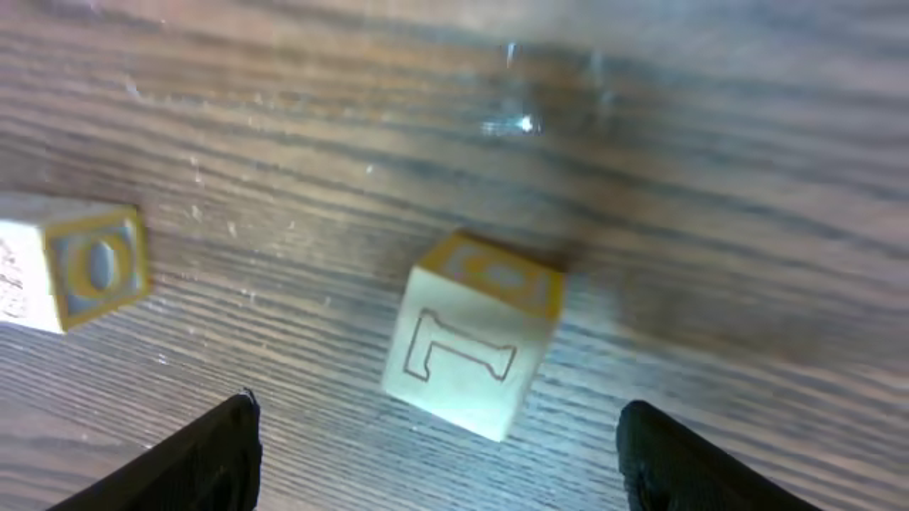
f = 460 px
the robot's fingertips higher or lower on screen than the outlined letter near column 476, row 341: Lower.
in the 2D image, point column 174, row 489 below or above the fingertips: Below.
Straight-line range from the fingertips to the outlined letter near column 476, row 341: 19 millimeters.
